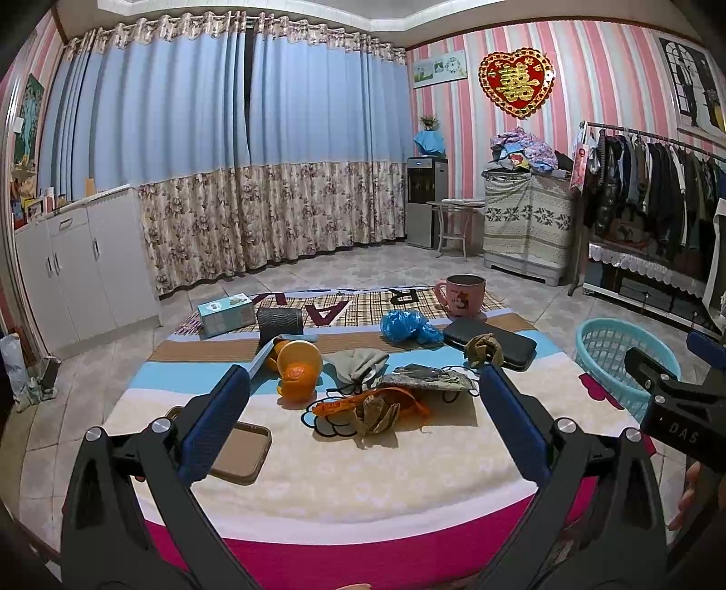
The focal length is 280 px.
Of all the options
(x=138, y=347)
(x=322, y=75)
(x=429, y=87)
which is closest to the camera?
(x=138, y=347)

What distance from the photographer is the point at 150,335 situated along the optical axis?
1.376 m

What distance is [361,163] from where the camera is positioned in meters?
2.814

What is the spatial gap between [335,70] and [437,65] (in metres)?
1.236

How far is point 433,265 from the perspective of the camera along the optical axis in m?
2.465

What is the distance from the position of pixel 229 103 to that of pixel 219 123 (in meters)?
0.212

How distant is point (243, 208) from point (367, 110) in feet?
5.619

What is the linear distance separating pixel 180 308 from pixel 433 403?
6.619 feet

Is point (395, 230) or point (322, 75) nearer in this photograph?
point (322, 75)

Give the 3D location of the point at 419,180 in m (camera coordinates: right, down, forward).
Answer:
(0.632, -1.213, 2.940)

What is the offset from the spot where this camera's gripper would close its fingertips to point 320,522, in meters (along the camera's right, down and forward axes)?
(-0.036, 0.164, 0.044)

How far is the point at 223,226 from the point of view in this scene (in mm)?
2156

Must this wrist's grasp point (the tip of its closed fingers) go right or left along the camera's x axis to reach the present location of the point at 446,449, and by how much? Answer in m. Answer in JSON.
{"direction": "right", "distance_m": 0.087}

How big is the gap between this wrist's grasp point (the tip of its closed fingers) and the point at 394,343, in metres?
0.335

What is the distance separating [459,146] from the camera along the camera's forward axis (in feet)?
8.828

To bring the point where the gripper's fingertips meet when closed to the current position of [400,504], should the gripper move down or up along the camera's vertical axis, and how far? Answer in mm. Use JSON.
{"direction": "down", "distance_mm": 155}

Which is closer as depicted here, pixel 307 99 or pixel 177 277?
pixel 177 277

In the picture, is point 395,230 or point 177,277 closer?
point 177,277

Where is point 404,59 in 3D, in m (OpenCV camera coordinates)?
(0.541, -2.959, 2.690)

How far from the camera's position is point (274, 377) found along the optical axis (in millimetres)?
372

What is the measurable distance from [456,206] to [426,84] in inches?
64.88

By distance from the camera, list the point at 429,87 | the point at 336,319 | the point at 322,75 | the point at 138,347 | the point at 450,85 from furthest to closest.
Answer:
the point at 429,87, the point at 450,85, the point at 322,75, the point at 138,347, the point at 336,319

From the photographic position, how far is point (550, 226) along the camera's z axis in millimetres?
1793

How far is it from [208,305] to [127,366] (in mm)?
1148

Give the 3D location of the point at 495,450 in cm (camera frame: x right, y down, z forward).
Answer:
(13.9, 16.9, 23.5)

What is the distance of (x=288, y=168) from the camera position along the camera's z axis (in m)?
2.383

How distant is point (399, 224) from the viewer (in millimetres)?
3297
